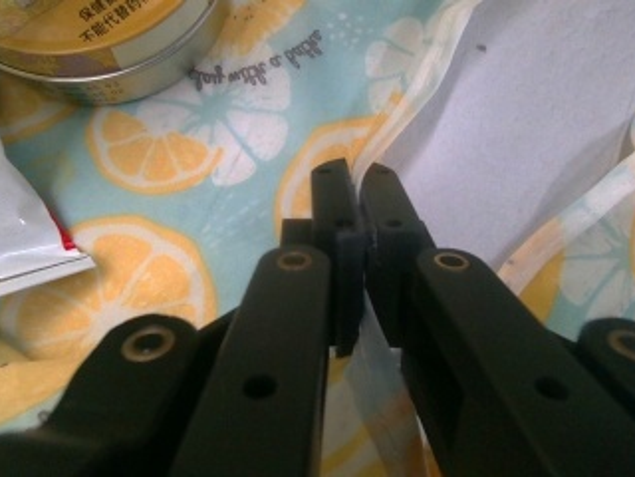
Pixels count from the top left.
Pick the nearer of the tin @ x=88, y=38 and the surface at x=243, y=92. the tin @ x=88, y=38
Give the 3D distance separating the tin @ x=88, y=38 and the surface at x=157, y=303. 6.1 centimetres
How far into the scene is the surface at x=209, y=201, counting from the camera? 11.0 centimetres
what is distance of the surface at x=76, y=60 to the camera 9.3 centimetres
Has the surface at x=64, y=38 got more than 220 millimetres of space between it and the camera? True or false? false
